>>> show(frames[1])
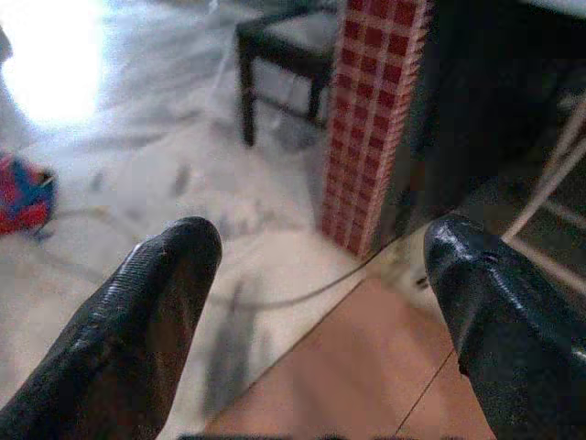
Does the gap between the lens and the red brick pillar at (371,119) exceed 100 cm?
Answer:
nope
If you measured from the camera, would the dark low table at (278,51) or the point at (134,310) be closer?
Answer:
It's the point at (134,310).
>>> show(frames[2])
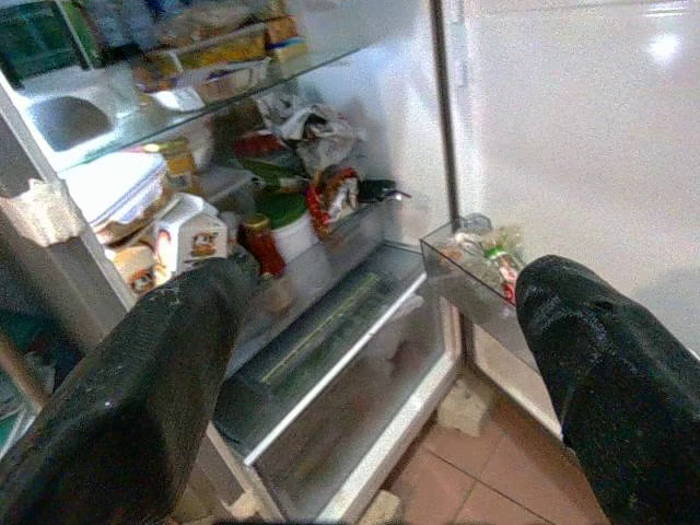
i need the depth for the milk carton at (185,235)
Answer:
That's 55.2 cm.
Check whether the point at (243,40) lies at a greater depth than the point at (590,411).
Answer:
yep
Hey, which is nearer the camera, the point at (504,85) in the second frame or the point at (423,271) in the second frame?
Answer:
I'd say the point at (504,85) in the second frame.
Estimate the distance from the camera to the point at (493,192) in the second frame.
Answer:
About 67.8 cm.
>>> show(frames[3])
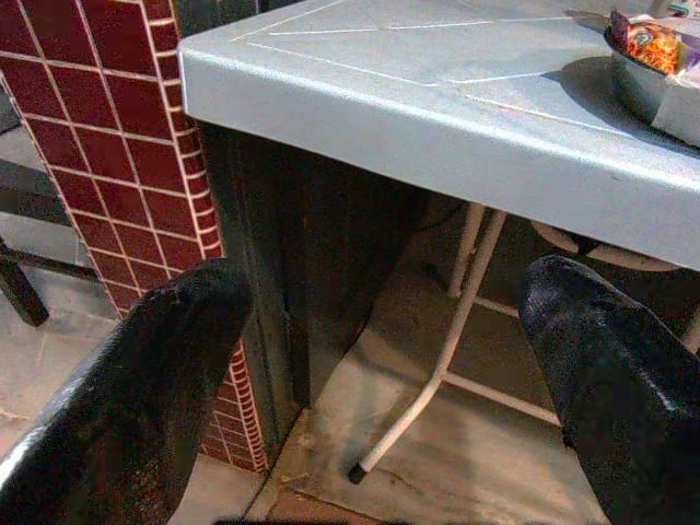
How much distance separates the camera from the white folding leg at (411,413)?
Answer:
I'd estimate 78.9 cm.
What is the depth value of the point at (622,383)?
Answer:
It's about 6.4 cm away.
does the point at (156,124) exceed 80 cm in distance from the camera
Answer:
nope
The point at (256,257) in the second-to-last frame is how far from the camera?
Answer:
Close to 66.2 cm.
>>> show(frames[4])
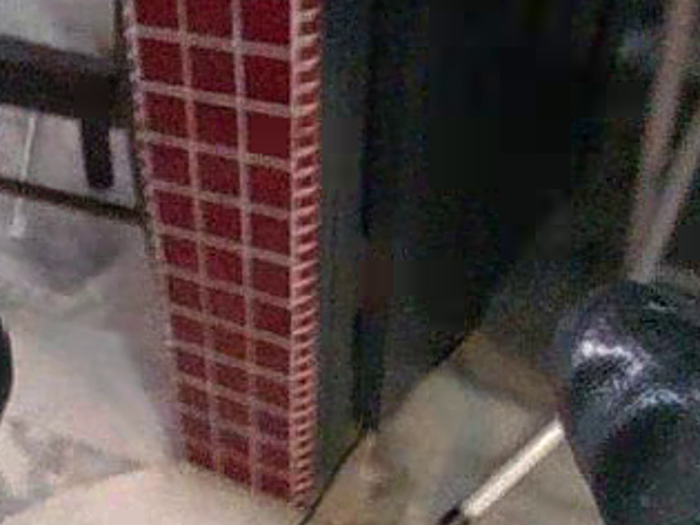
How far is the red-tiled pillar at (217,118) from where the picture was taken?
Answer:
Looks like 73.1 cm.
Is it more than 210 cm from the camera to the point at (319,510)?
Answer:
nope
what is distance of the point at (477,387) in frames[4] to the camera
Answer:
Its depth is about 117.6 cm.
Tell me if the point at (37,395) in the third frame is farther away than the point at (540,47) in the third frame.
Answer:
yep
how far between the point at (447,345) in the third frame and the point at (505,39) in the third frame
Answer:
It's about 53.3 cm.
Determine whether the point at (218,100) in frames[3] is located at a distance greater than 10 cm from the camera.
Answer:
yep
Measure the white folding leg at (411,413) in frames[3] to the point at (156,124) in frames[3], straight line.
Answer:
They're about 64.4 cm apart.
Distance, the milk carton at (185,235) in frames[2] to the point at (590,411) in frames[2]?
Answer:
Roughly 54.2 cm in a straight line.
